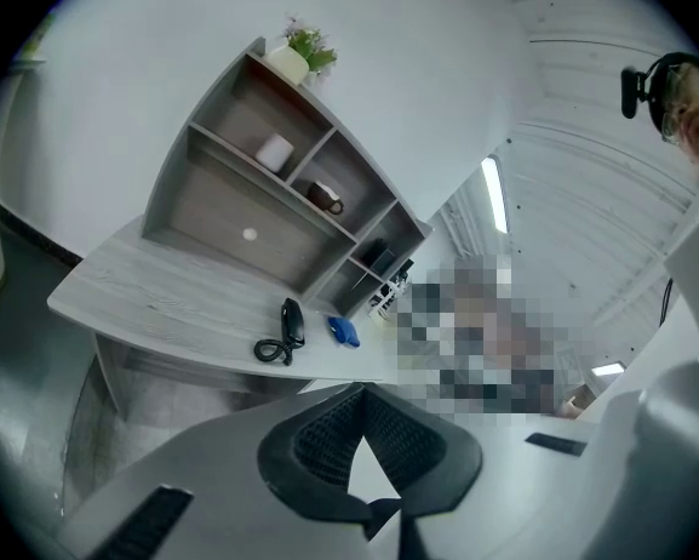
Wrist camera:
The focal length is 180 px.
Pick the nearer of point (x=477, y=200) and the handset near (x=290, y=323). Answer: The handset near (x=290, y=323) is nearer the lens.
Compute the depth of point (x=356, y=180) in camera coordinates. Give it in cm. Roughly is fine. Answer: It's about 66 cm away.
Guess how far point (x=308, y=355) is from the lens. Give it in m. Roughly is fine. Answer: Roughly 0.52 m.
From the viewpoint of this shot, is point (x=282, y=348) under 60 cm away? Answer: yes
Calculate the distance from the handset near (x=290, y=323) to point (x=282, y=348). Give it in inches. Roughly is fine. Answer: roughly 4 in
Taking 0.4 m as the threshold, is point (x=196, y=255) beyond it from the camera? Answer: yes
